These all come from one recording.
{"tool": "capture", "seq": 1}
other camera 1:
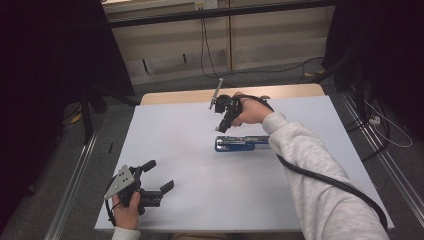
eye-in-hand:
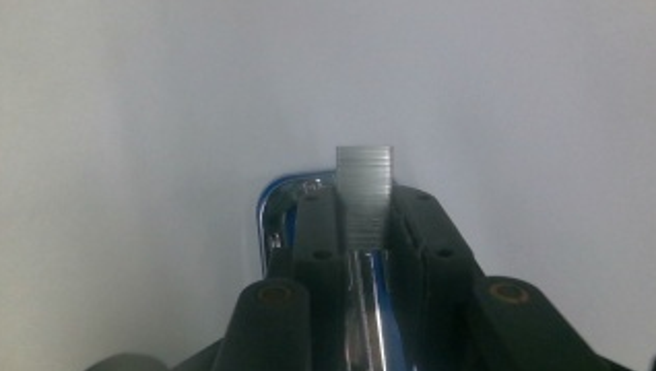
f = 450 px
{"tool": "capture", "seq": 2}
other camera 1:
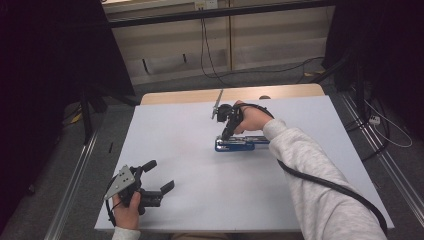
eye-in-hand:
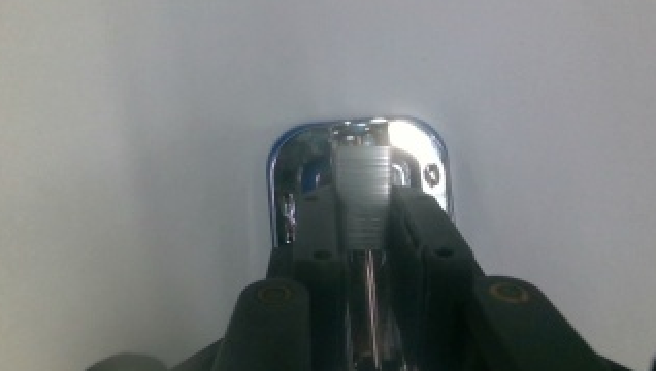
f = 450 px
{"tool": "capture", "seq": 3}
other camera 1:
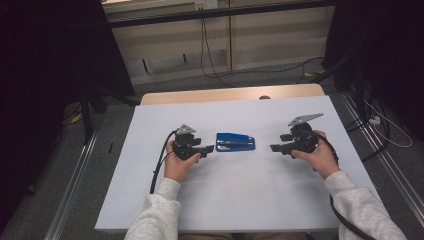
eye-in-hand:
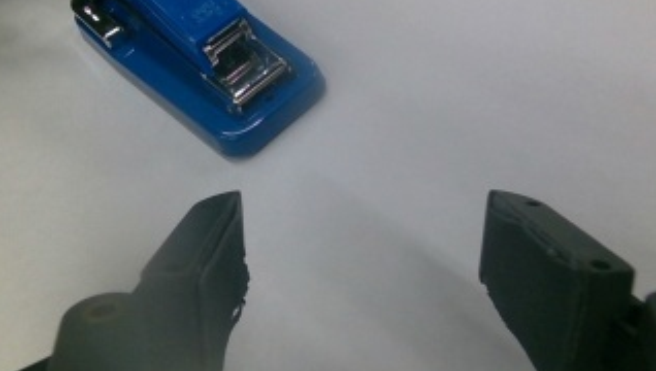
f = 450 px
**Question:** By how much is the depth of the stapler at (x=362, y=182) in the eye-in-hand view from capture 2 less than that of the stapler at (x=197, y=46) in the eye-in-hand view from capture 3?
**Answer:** 1.9 in

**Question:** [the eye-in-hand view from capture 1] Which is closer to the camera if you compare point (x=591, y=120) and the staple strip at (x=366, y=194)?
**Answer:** The staple strip at (x=366, y=194)

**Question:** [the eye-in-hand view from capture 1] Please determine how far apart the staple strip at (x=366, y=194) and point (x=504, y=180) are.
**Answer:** About 4.1 in

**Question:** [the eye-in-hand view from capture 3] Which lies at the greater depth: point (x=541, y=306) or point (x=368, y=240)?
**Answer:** Point (x=368, y=240)

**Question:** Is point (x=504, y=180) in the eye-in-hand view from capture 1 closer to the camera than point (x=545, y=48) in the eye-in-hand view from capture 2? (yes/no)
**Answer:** No

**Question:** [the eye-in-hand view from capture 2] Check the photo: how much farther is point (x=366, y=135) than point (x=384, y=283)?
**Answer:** About 0.9 in

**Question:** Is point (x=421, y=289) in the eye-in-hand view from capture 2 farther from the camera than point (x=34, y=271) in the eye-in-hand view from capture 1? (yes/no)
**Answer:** No

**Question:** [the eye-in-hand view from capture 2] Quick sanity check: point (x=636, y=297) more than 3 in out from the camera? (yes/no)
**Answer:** Yes

